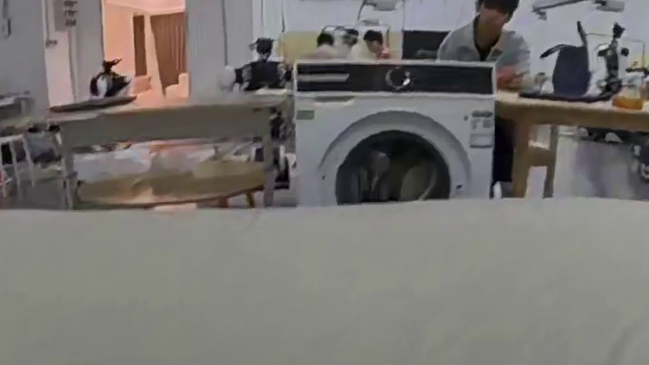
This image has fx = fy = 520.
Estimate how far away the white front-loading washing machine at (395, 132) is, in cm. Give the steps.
Physical size: about 58.3 cm
Edges: (294, 132), (493, 132)
Apparent size = 493 - 294 = 199 px
Distance = focal length * physical size / apparent size = 520 * 58.3 / 199 = 152.3 cm
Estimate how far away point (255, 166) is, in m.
2.095
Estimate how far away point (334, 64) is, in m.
1.401
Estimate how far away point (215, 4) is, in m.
5.800
